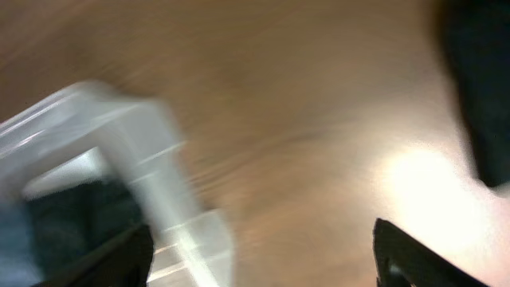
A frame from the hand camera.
**Question:** Could you tell me the side and height adjustment to line the gripper up with the dark garment at pixel (475, 26)? Answer in centimeters. No need to be exact.
**Answer:** 24 cm right, then 7 cm up

**Question:** Along the gripper's pointing direction, would the dark garment at pixel (475, 26) lie beyond a 60 cm advance?
**Answer:** no

